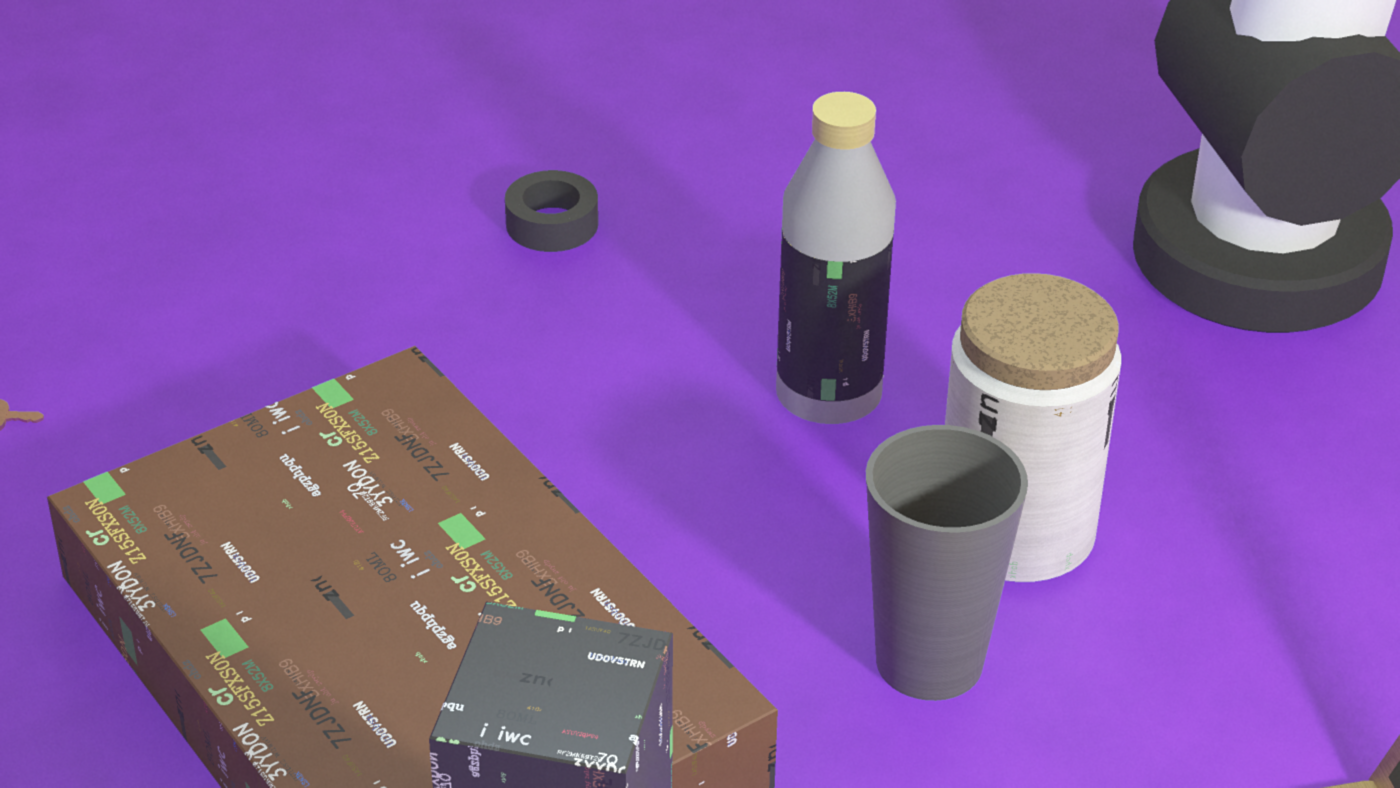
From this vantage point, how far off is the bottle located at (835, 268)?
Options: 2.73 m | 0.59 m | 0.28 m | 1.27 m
1.27 m
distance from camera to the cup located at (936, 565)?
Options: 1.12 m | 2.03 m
1.12 m
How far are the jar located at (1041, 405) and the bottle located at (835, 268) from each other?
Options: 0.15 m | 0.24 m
0.15 m
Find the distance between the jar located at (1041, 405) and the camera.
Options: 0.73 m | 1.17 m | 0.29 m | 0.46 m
1.17 m
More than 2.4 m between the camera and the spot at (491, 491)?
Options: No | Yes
No
